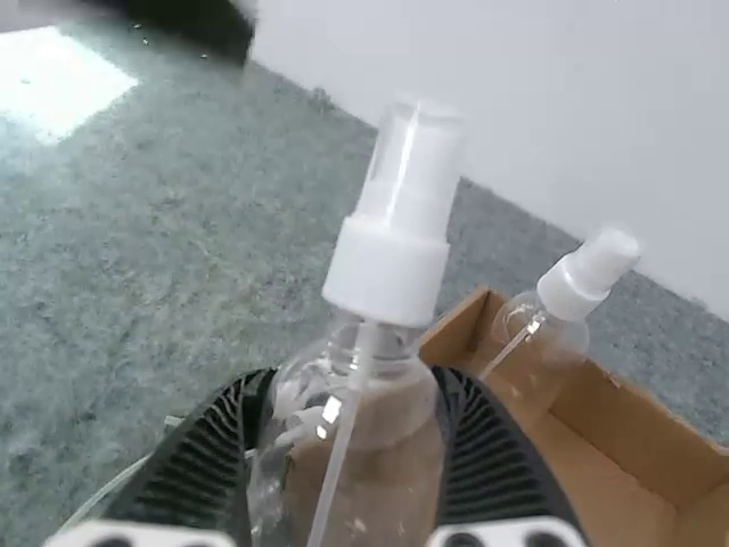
### Estimate how far from the lens the bottle seen at (361,446) is. Measure in centimetres.
11.0 cm

### Please verify whether the lens is less than 14 cm from the spot at pixel (362,472). Yes or no?
yes

### Give the depth of the spot at pixel (139,212) relative to the camera. Measure in centimetres.
34.8 cm

### Is the spot at pixel (189,239) less than 20 cm away from where the picture was taken? Yes or no?
no

